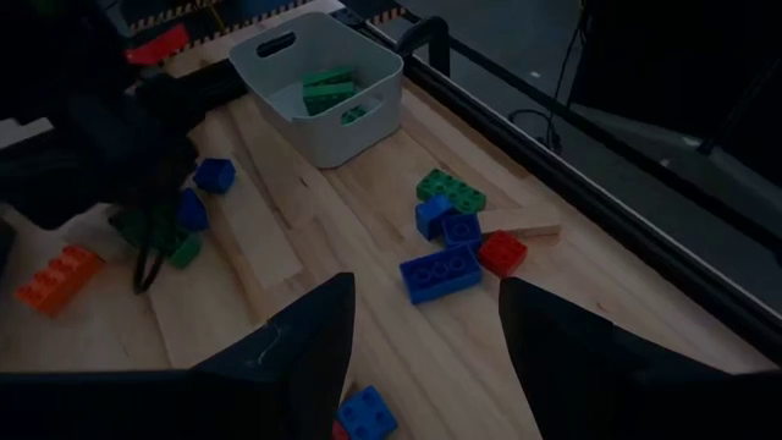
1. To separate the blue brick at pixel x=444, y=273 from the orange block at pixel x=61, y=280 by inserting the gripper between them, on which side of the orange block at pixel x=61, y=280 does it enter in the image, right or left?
Right
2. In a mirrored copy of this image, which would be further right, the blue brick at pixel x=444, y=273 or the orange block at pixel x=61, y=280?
The orange block
